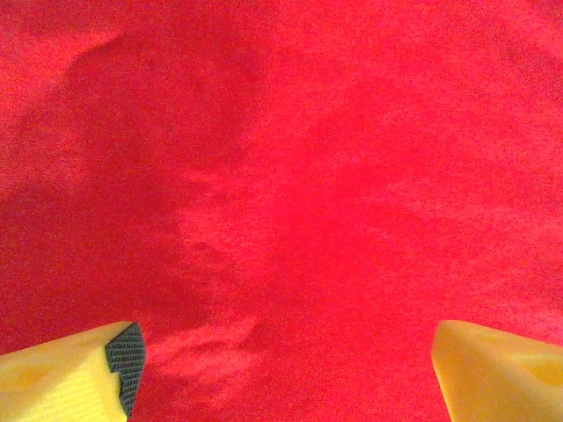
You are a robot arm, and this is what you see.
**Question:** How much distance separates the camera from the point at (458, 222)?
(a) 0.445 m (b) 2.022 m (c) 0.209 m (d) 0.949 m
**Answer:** (c)

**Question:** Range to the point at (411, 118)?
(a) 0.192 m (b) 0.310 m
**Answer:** (a)

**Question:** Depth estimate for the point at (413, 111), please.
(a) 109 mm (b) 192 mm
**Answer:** (b)

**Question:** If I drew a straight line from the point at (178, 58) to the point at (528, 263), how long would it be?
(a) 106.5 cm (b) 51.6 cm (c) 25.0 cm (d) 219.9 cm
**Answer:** (c)

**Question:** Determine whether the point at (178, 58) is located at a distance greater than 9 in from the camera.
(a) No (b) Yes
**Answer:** (a)

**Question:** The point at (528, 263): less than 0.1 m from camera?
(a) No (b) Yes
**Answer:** (a)

